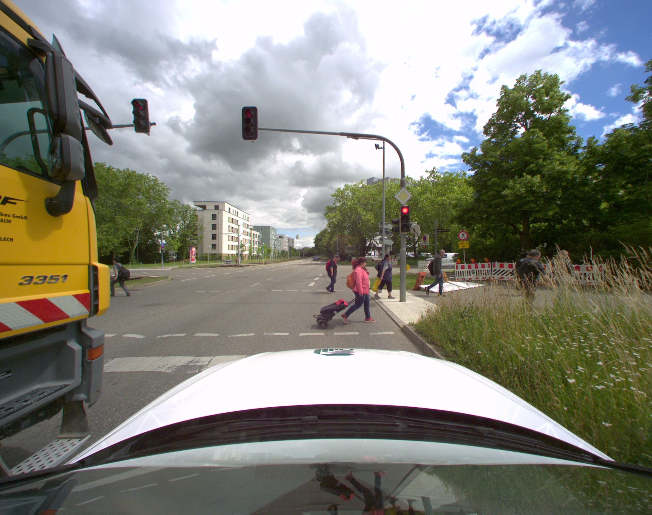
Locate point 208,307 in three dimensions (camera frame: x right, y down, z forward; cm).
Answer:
(-382, 159, 765)

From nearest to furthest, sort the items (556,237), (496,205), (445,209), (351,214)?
(496,205), (556,237), (445,209), (351,214)

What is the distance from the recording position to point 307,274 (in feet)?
65.3

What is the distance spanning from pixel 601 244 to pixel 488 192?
552cm

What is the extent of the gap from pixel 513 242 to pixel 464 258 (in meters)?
3.44

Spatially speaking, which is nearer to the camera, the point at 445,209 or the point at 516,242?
the point at 516,242

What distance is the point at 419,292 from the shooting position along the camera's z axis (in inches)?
390

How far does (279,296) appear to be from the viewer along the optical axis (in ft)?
30.8

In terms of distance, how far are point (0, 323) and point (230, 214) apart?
83.0 metres

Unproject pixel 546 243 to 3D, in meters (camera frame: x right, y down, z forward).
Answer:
(13.49, -0.76, 15.26)

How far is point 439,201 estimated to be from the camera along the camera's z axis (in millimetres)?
30695

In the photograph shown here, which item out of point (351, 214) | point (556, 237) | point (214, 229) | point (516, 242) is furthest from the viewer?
point (214, 229)

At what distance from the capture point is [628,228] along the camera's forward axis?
405 inches

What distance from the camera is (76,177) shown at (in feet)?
4.64

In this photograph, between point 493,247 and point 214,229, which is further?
point 214,229

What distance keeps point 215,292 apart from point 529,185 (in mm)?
15773

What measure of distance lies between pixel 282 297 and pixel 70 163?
8.05 meters

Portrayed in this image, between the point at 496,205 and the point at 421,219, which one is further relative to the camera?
the point at 421,219

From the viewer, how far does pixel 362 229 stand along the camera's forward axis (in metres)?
46.1

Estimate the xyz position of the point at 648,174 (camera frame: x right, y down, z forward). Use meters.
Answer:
(14.13, -3.57, 10.85)

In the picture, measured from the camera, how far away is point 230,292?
1065 centimetres

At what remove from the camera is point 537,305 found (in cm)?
374

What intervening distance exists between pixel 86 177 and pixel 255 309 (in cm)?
619
